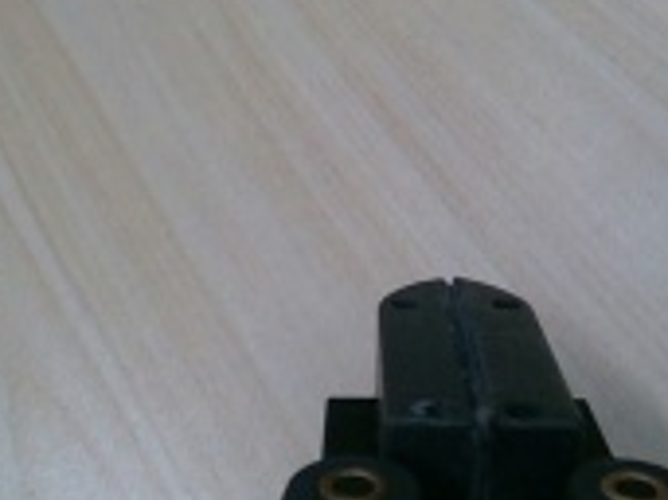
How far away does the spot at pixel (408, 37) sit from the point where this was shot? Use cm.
Looks like 16.7 centimetres.
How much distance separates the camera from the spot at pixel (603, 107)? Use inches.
Maybe 5.8 inches.
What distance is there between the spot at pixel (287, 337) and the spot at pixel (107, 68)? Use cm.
Looks like 8.0 centimetres.
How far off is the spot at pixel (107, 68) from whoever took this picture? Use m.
It's roughly 0.184 metres from the lens.
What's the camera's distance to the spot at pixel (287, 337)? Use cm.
Estimated at 14.1 centimetres.
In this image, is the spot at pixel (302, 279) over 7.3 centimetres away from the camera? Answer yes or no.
Yes.
